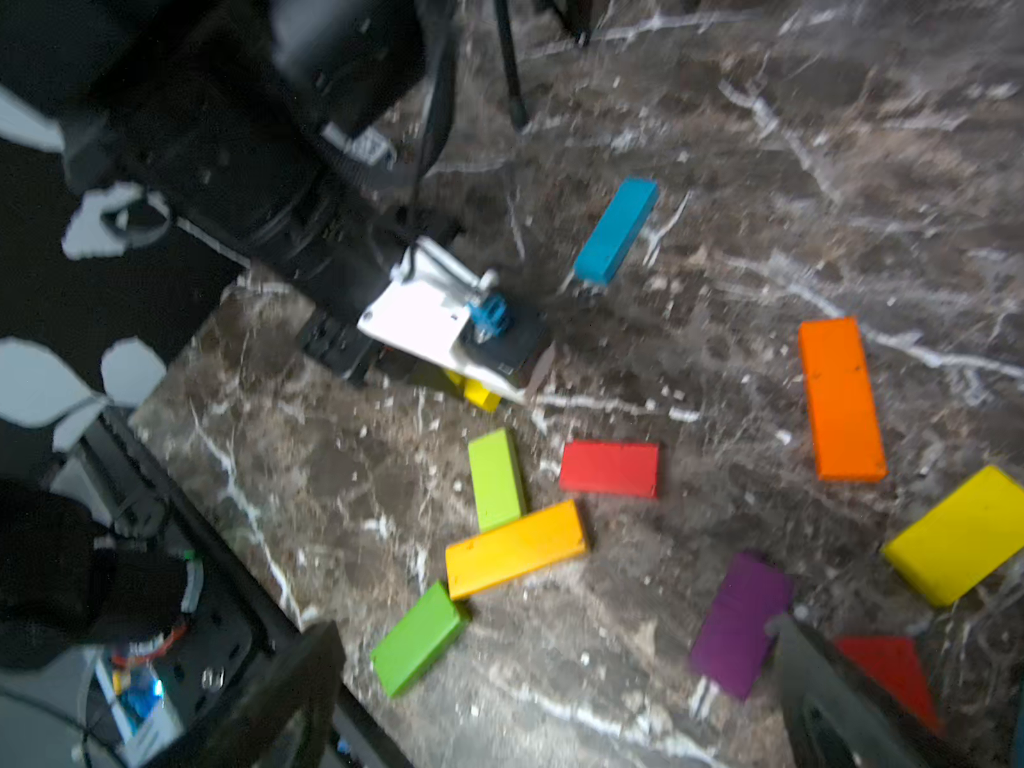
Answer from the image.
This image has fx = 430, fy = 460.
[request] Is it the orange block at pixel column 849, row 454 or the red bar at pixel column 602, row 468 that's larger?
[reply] orange block
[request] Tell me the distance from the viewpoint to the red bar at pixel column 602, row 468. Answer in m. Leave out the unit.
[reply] 0.266
